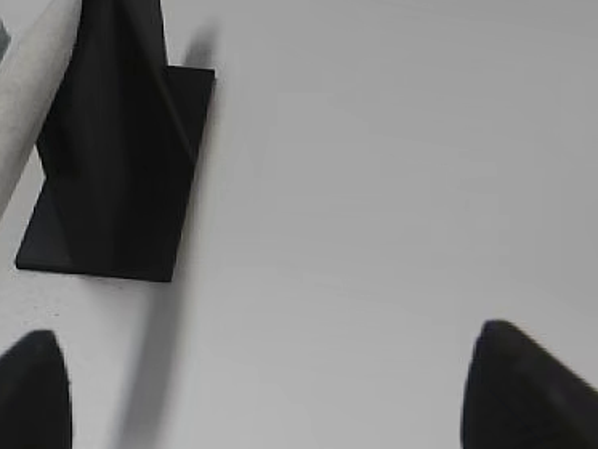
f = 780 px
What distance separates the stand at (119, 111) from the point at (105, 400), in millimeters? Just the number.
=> 134
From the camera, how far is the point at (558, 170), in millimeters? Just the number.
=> 447
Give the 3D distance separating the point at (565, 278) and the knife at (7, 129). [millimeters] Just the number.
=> 280
